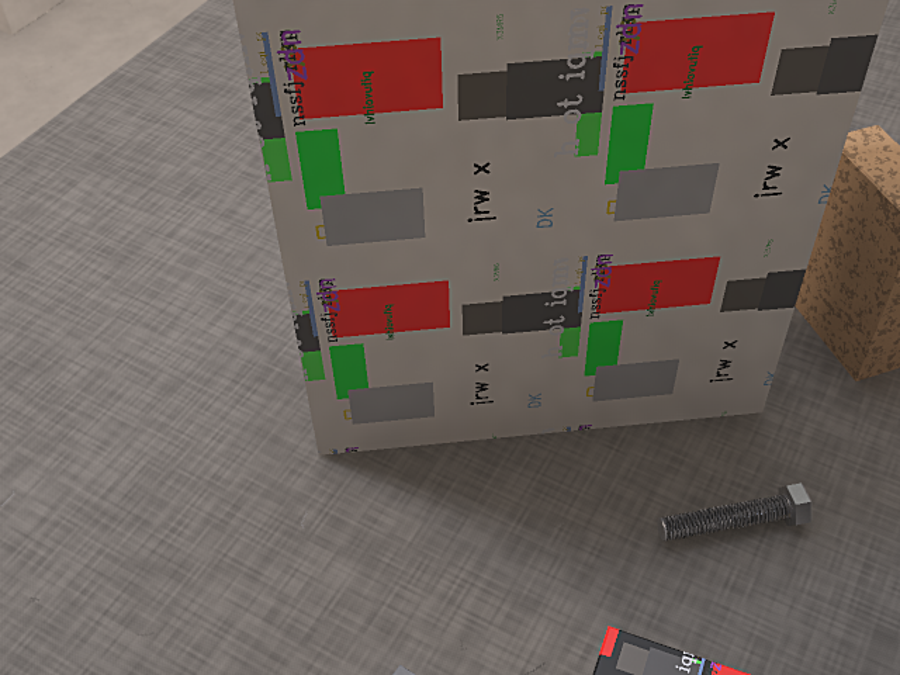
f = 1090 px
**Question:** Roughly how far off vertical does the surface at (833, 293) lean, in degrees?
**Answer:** 0 degrees

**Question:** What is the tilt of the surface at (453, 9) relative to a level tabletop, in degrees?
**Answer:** 90 degrees

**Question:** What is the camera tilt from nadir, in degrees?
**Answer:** 42 degrees

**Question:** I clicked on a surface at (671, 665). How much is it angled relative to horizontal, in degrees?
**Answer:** 0 degrees

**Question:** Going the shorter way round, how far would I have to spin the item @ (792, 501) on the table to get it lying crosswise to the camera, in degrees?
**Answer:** 11 degrees

